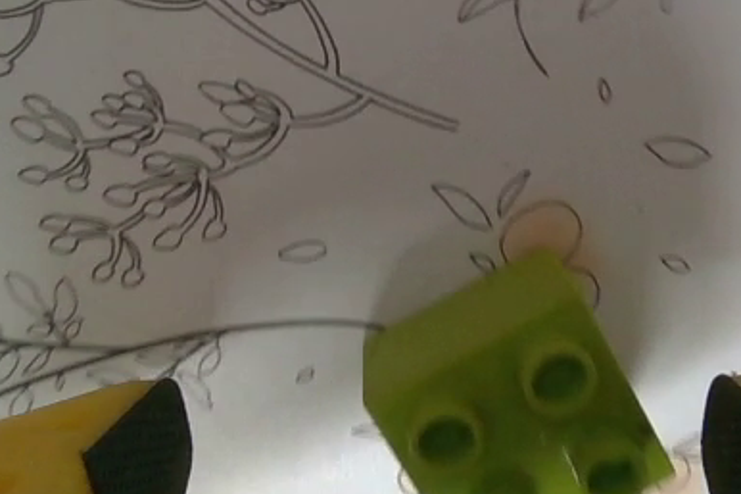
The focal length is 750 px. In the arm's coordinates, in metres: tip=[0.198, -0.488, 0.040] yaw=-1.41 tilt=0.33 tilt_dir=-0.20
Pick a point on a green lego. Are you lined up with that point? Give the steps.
Green lego: at (511, 441)
Spot straight below the gripper: (445, 413)
Gap right in the picture ≈ 0.008 m
Gap up in the picture ≈ -0.004 m
Picture right, in the arm's axes = (cos(yaw), sin(yaw)) = (cos(-1.41), sin(-1.41)) = (0.160, -0.987)
Picture up, in the arm's axes = (-sin(yaw), cos(yaw)) = (0.987, 0.160)
Move = gap right × picture right + gap up × picture up = 0.008 × (0.160, -0.987) + (-0.004) × (0.987, 0.160) = (-0.003, -0.009) m
Goal = tip + move = (0.198, -0.488) + (-0.003, -0.009) = (0.195, -0.497) m
Length of the move = √((-0.003)² + (-0.009)²) = 0.009 m
Lined up (within 0.02 m)? 0.009 < 0.02, so yes
